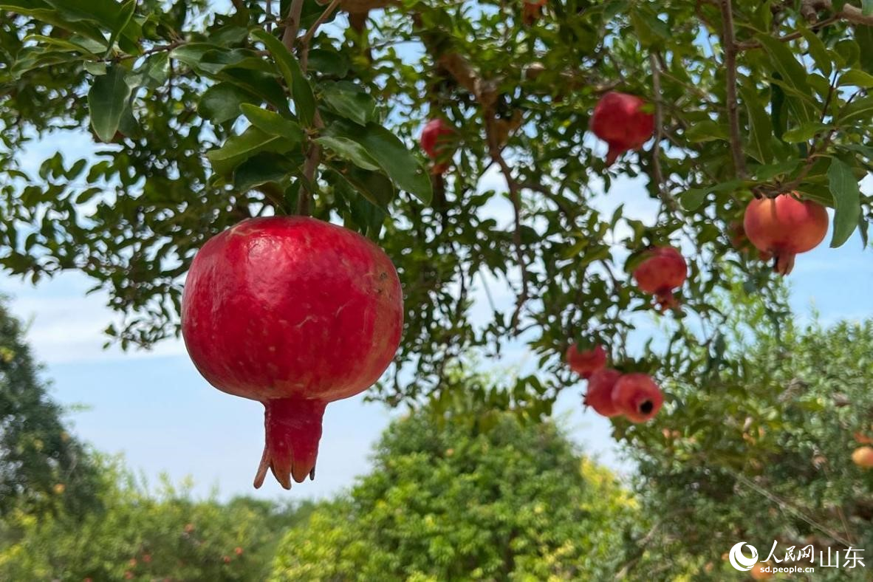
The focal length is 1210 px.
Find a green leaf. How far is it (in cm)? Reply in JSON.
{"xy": [388, 156], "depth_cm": 54.6}
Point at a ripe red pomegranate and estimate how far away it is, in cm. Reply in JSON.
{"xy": [292, 326], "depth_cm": 52.4}
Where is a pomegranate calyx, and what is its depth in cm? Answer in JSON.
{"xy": [291, 439], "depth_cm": 55.6}
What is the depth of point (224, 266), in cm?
53.8
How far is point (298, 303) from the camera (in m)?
0.53
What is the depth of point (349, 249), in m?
0.55
